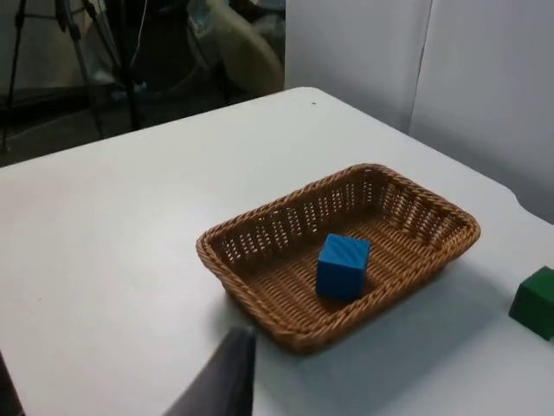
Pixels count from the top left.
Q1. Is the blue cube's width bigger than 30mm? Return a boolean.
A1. true

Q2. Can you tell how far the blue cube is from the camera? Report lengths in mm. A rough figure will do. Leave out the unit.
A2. 559

